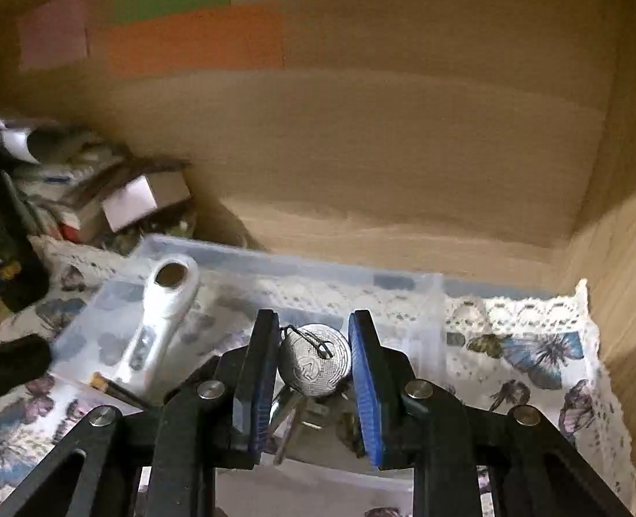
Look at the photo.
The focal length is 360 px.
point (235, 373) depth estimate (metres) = 0.09
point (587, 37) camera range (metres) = 0.20
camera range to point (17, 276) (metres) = 0.29
